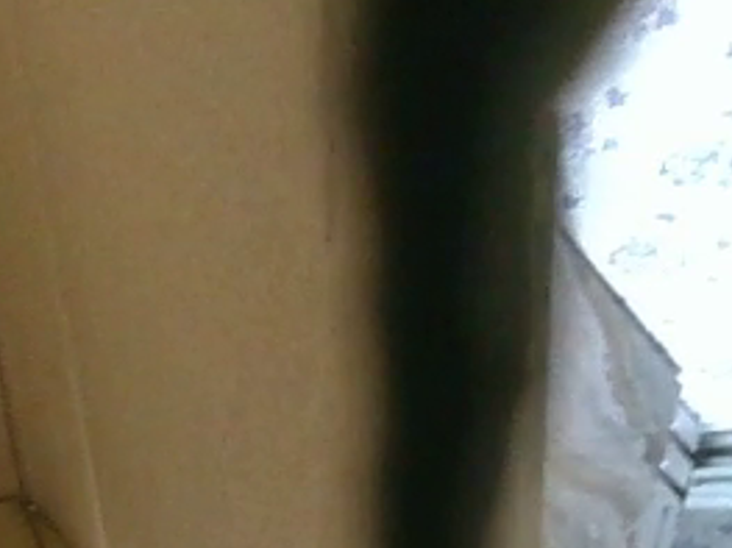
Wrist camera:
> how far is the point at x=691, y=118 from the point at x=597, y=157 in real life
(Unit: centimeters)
5.8
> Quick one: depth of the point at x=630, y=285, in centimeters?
66.1
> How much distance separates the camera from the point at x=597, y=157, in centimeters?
58.4
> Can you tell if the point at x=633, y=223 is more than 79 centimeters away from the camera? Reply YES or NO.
NO.
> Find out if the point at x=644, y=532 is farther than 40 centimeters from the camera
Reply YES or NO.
YES.
